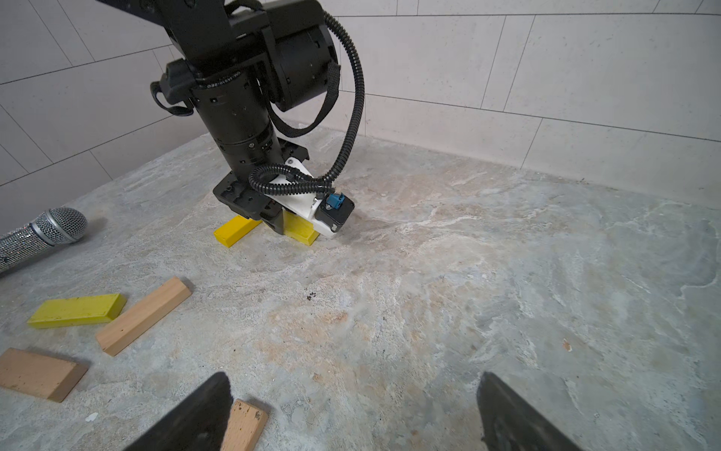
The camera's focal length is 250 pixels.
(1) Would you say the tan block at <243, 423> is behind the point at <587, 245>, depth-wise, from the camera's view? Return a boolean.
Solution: False
